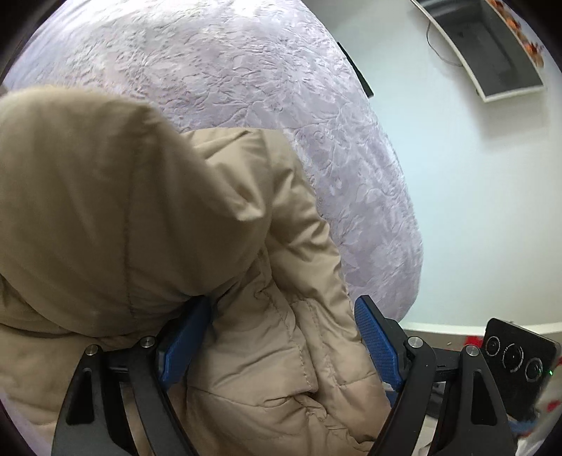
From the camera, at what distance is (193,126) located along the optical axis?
0.21 metres

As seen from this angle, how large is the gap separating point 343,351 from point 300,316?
3.2 centimetres

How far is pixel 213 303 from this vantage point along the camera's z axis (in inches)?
4.46

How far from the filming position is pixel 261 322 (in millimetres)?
114

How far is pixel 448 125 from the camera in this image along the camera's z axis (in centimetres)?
69.1

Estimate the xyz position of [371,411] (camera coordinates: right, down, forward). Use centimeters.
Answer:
(4.8, 9.3, 8.2)

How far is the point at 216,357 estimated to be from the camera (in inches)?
3.94

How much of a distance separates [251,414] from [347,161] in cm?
36.7

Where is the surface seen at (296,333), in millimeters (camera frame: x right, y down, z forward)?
(8, 52, 112)

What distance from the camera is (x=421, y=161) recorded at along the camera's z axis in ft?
2.67

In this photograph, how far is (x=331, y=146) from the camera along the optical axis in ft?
1.08

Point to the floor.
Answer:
(474, 210)

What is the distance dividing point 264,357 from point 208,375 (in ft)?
0.10

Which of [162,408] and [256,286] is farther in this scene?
[256,286]

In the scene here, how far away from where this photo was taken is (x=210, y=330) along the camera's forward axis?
109 mm

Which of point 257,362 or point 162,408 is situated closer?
point 162,408

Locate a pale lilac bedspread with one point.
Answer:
(281, 87)

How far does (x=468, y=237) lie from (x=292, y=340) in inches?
38.68

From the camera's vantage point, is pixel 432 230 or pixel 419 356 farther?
pixel 432 230
